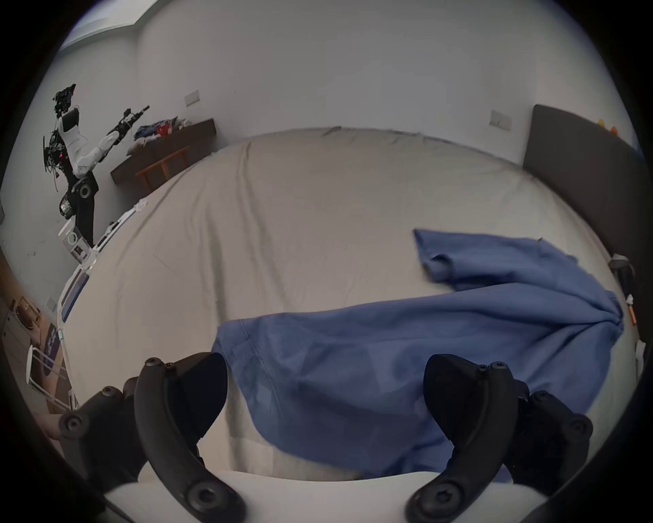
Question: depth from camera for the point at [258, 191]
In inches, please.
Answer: 15.1

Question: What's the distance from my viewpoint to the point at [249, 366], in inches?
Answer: 4.9

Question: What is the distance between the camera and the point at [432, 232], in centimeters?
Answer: 24.1

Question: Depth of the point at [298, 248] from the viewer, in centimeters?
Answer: 24.6

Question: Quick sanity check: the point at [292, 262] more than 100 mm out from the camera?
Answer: yep

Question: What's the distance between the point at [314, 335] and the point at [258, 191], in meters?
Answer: 0.348

